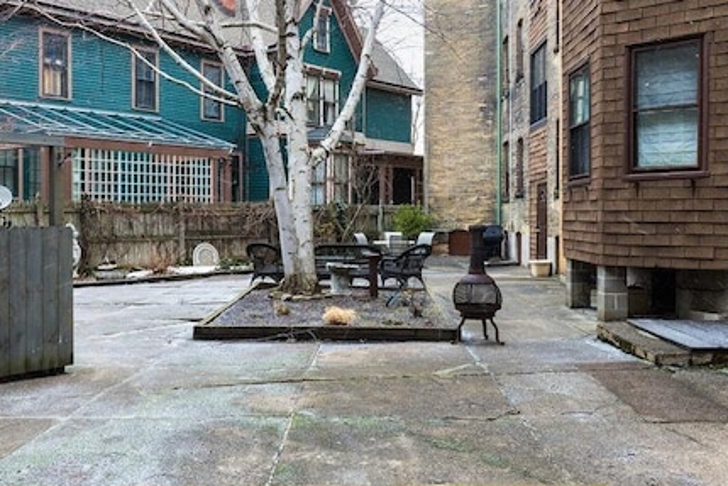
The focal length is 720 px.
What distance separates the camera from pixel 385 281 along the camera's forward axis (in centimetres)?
1366

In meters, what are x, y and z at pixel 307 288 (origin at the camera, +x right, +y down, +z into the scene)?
(-0.92, 0.75, 11.75)

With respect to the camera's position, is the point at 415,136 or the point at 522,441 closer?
the point at 522,441

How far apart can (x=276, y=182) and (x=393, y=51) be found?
6.15 m

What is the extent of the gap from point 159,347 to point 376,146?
20.3 m

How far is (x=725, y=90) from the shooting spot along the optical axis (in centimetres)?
779

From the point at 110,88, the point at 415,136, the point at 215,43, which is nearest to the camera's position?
the point at 215,43

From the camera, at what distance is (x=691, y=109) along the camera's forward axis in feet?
26.7

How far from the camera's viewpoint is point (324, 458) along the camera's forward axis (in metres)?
4.11

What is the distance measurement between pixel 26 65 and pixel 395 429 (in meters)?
17.7

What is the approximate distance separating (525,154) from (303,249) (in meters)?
8.85

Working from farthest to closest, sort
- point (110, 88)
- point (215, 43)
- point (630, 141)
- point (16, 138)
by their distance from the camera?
point (110, 88) > point (215, 43) > point (630, 141) > point (16, 138)

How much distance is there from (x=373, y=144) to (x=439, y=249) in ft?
19.1

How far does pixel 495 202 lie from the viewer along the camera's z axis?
2236 cm

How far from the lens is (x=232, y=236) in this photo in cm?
2009

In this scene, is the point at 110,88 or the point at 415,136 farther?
the point at 415,136

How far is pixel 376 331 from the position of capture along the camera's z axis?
8.26 meters

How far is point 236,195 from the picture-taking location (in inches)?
938

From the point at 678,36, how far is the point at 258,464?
6858 mm

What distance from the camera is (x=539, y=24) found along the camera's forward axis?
16.3 metres

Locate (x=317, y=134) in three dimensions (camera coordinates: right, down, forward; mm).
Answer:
(-1538, -3602, 23847)

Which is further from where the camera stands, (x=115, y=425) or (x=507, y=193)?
(x=507, y=193)

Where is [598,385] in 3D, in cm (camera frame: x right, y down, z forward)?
(196, 119, 594)
